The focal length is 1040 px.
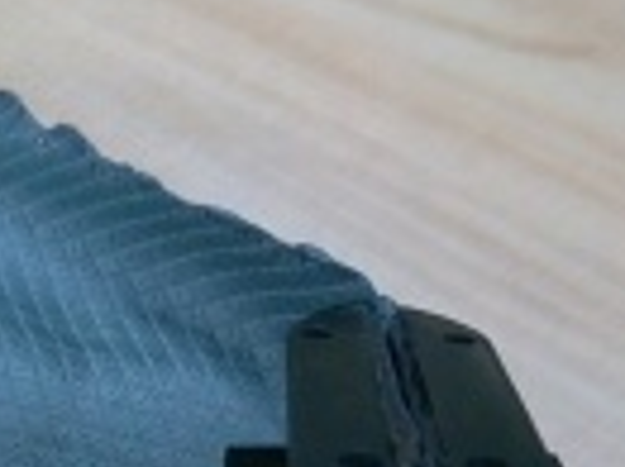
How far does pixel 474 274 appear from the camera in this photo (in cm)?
16.7

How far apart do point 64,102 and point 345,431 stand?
0.12 meters

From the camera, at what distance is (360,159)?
0.18 m

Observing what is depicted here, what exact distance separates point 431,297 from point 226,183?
0.04 metres

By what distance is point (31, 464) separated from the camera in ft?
0.41

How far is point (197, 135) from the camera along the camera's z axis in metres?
0.18

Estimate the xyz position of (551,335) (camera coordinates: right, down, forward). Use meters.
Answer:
(0.037, 0.016, 0.160)

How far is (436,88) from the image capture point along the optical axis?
19.1cm

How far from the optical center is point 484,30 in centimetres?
20.0

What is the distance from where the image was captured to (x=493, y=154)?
0.18 metres

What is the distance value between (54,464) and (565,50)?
0.12m

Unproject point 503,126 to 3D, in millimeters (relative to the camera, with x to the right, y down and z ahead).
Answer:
(33, -18, 186)

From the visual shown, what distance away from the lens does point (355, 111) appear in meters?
0.19

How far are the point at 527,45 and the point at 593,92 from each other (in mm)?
16

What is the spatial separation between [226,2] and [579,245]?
8.0 centimetres

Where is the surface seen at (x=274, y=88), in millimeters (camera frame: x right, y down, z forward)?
(-7, -25, 188)

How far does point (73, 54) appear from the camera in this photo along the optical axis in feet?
0.62
